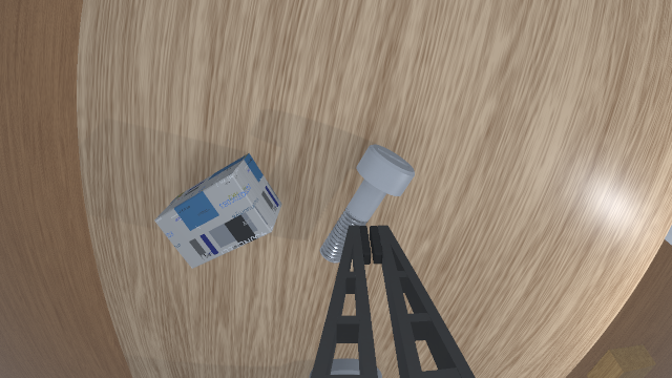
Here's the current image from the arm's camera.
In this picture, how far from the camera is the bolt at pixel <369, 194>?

9.1 inches.

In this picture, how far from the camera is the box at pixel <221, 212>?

8.7 inches.

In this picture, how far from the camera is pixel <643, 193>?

10.0 inches.

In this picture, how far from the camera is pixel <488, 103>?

9.0 inches.

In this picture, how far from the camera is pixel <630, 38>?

7.6 inches.

